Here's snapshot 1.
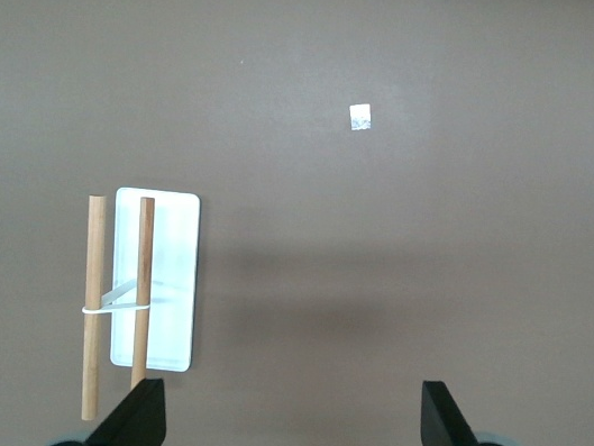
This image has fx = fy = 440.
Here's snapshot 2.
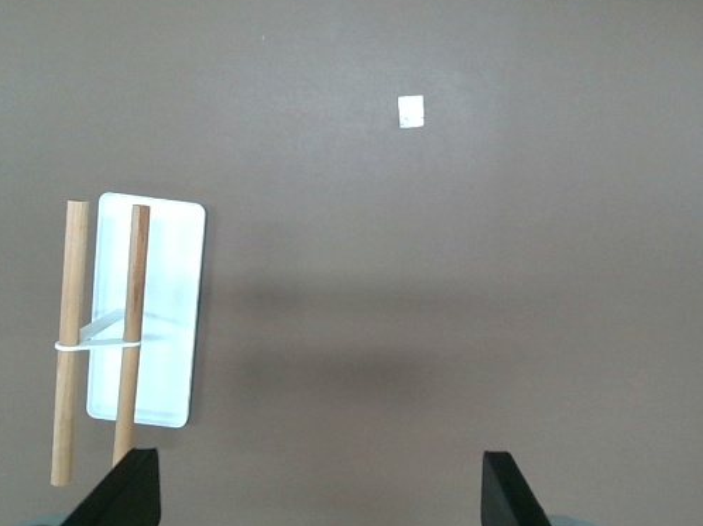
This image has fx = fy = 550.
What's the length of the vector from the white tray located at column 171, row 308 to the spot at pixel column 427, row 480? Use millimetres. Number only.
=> 333
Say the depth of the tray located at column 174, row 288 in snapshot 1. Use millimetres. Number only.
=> 581
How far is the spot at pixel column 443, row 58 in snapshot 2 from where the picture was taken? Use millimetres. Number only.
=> 537
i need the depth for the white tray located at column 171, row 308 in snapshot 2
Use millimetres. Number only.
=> 567
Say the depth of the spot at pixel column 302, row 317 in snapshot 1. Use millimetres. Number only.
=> 581
